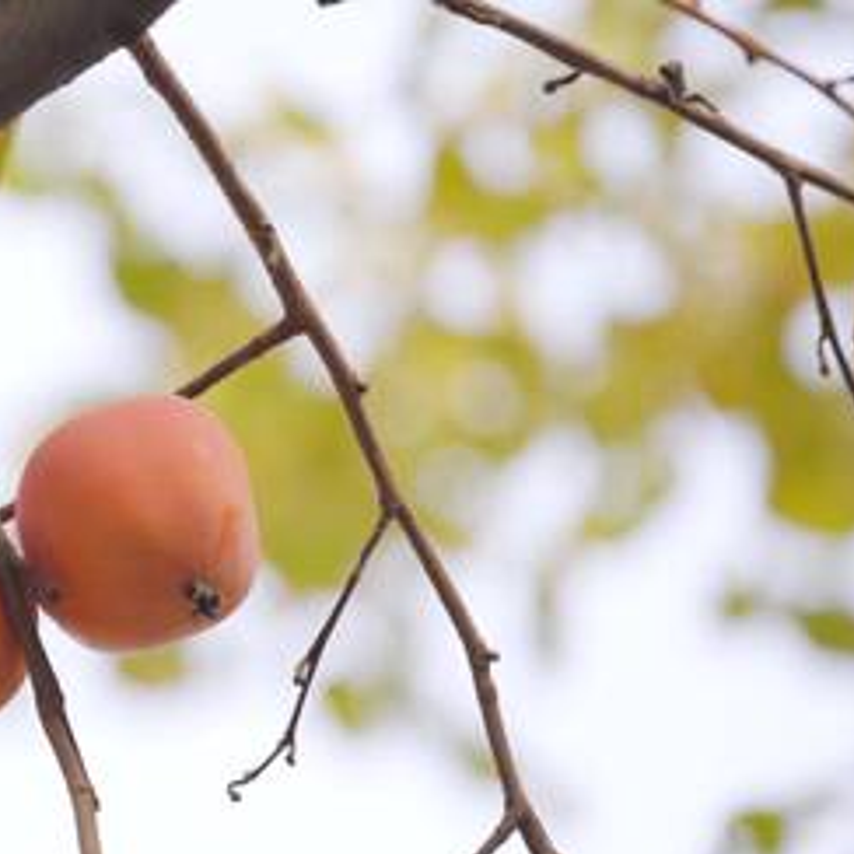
Question: The ripe persimmon seen at (138, 523) — how wide is it in reality?
Answer: 6.4cm

